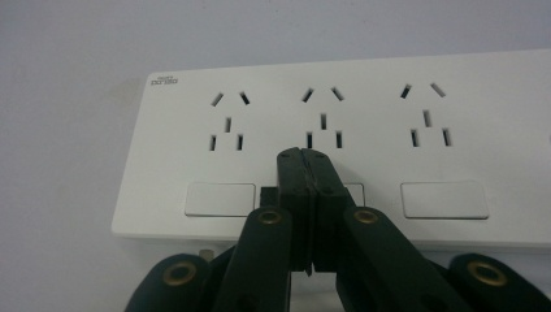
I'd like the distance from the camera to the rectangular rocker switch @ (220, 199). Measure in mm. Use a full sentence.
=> The depth of the rectangular rocker switch @ (220, 199) is 119 millimeters.
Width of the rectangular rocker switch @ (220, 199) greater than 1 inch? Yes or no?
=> No
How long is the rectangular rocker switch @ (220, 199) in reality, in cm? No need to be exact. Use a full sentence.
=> The longest measurement of the rectangular rocker switch @ (220, 199) is around 3 centimeters.
